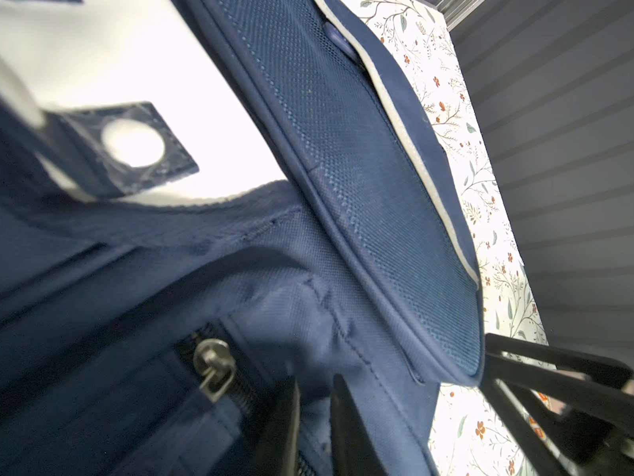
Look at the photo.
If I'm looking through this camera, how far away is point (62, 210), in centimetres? 6.1 cm
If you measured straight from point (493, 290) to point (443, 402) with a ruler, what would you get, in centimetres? 18.7 cm
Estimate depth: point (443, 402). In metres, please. 0.292 m
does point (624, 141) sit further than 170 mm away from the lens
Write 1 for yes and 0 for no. 1
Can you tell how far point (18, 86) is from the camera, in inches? 2.4 in
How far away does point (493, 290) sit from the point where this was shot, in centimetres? 39.7 cm
